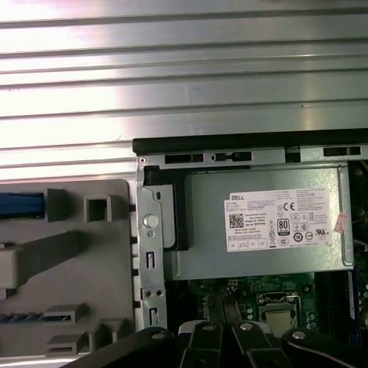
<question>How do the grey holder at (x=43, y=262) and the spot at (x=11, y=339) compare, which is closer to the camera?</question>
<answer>grey holder at (x=43, y=262)</answer>
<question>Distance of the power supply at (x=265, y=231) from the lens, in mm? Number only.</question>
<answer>216</answer>
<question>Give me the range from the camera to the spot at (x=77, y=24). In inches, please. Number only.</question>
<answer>15.4</answer>
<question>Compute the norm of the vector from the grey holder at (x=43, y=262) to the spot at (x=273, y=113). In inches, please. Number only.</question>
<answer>12.0</answer>
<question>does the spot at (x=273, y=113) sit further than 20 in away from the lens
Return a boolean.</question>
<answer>False</answer>
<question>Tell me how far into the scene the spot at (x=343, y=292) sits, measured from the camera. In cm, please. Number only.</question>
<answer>33.7</answer>
